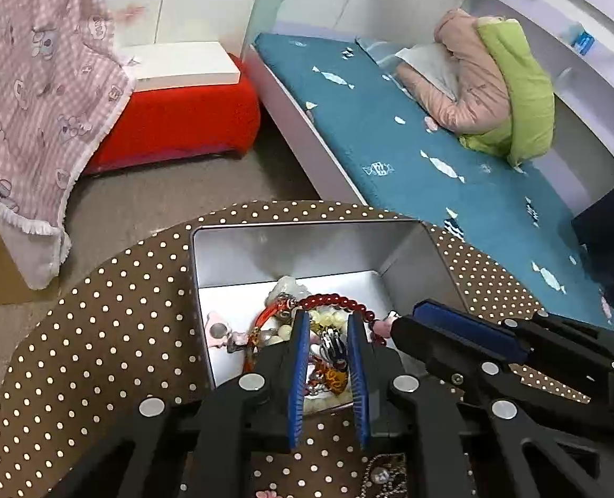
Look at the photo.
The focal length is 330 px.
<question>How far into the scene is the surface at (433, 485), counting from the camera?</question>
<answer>46 mm</answer>
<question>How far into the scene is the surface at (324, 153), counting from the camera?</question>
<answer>858 mm</answer>
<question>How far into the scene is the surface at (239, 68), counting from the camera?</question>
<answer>1122 mm</answer>
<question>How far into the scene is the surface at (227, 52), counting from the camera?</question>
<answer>1156 mm</answer>
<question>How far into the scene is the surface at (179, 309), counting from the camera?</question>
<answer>188 mm</answer>
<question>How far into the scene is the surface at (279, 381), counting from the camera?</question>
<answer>85 mm</answer>
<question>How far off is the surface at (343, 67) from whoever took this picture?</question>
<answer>1141 mm</answer>
